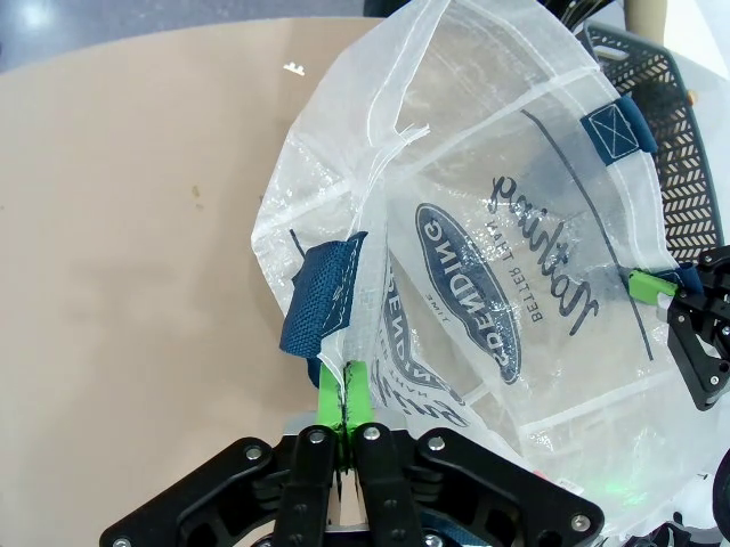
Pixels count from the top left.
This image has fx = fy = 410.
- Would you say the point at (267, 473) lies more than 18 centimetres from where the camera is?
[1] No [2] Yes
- 1
